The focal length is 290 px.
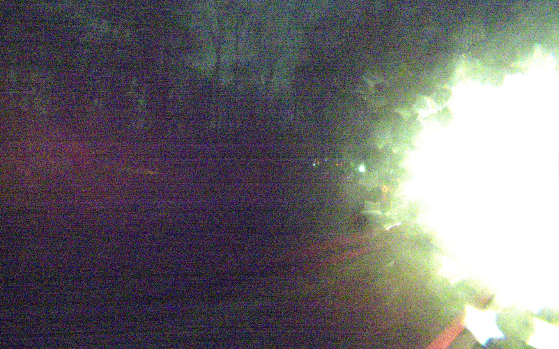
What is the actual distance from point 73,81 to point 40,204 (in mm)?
2159

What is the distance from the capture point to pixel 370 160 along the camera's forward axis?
449 inches

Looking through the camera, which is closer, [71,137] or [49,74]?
[71,137]

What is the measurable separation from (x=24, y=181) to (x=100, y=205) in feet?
2.92

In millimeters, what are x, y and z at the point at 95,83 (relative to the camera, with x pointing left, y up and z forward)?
(2971, 1391, 4764)

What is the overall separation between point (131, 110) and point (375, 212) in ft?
31.6

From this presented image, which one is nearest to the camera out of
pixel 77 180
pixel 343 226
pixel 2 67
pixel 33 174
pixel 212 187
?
pixel 33 174

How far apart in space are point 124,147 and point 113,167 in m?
0.32

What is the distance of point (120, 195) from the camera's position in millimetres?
3902

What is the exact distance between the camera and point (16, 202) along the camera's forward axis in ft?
10.3

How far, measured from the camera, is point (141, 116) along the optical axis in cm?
478

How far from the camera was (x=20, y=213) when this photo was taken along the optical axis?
3.15 m

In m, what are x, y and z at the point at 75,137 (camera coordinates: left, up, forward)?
(2.69, 0.44, 3.89)

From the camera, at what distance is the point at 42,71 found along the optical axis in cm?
417

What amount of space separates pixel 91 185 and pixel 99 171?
39cm

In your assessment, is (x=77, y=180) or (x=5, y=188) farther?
(x=77, y=180)

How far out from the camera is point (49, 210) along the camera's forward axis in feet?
12.0

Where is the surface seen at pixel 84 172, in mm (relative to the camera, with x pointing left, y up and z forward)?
(2657, -15, 4014)

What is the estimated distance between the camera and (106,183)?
406 centimetres

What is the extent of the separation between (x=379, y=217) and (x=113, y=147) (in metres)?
9.90

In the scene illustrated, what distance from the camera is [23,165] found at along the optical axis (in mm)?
3591

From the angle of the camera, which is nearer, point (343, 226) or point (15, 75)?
point (15, 75)

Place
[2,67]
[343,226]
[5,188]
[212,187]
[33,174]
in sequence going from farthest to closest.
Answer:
[343,226], [212,187], [2,67], [33,174], [5,188]
